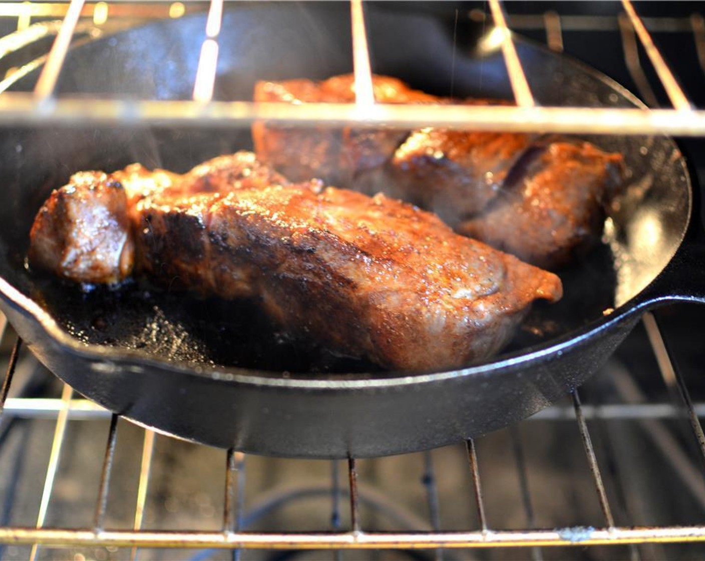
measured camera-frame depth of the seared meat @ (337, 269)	0.410 m
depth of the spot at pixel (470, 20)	0.538 m
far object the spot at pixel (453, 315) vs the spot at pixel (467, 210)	the spot at pixel (467, 210)
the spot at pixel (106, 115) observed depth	0.316 m
